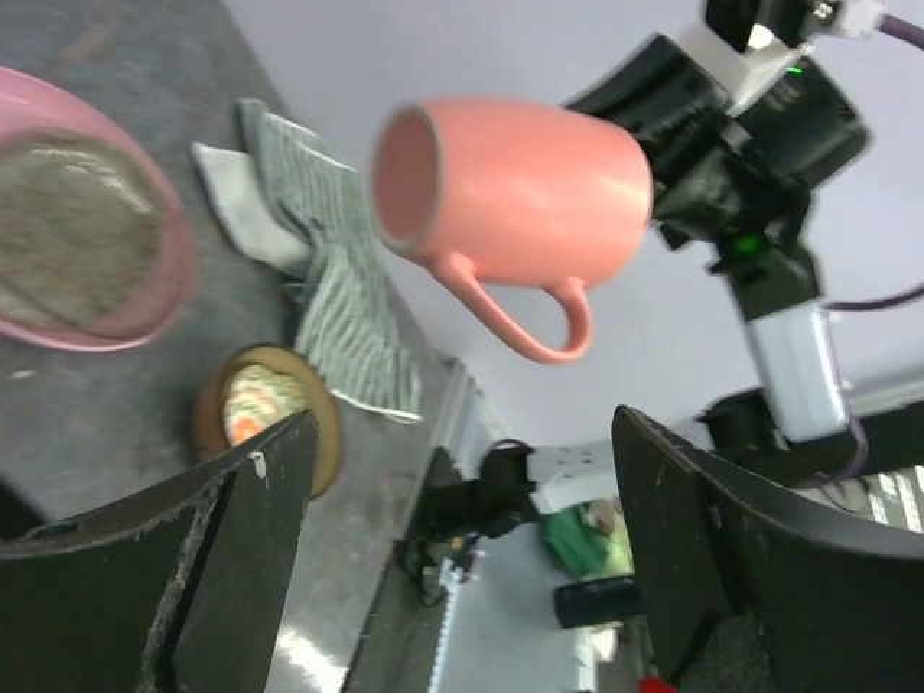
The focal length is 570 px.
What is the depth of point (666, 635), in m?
0.108
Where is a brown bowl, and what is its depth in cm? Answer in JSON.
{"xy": [275, 357], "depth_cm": 46.6}
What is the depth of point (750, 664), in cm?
7.7
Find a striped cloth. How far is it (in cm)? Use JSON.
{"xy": [348, 338], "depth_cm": 62.3}
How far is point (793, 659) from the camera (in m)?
0.068
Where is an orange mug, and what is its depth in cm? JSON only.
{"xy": [498, 191], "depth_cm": 20.7}
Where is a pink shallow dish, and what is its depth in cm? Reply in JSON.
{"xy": [33, 104], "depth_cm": 38.8}
